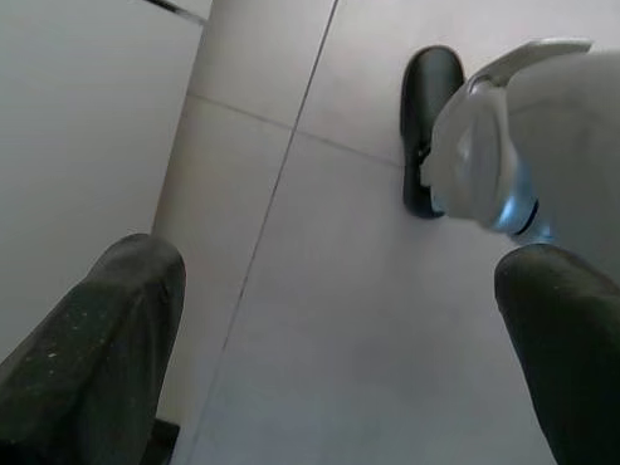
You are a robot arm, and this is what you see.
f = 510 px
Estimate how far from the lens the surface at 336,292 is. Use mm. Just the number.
650
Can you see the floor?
Yep
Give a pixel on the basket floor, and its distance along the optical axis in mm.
Not in view
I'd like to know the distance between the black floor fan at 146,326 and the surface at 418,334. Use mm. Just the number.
Not in the image
